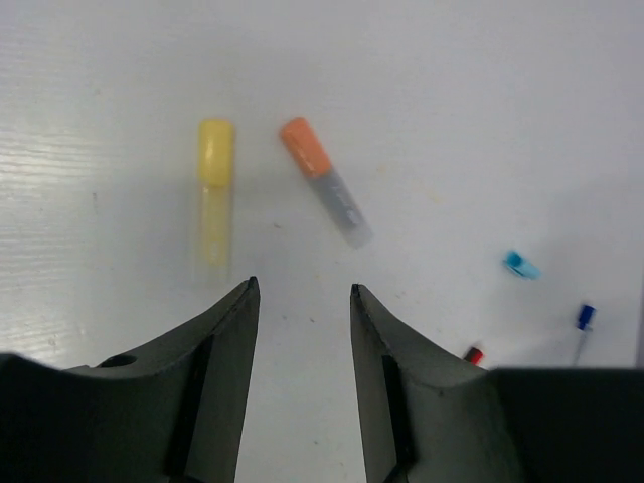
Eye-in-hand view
Prompt: Going to the yellow cap at (215, 131) and then back again, does the gripper move rightward first, in the camera's view?
Response: no

Prompt: To approach the yellow cap at (215, 131), should a gripper at the image's centre head right or left in the picture?
Response: left

